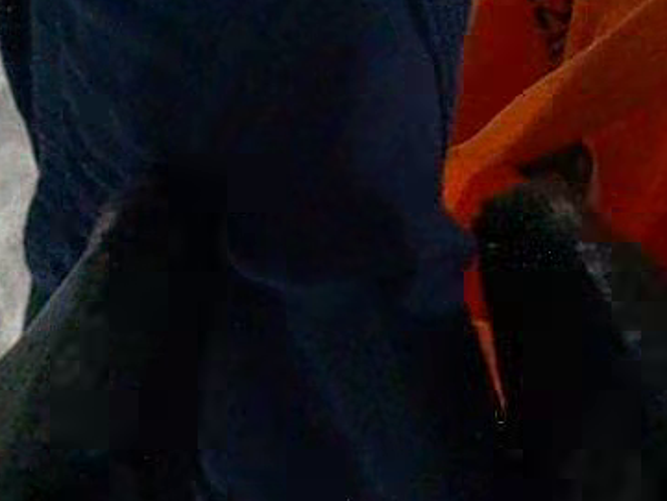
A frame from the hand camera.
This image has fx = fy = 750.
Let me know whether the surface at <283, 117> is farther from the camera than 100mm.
no
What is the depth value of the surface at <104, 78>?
approximately 84mm
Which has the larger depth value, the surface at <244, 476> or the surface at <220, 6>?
the surface at <244, 476>
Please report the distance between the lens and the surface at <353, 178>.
approximately 76mm
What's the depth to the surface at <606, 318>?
approximately 68mm
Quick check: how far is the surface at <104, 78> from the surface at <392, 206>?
approximately 37mm
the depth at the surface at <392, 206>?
approximately 78mm
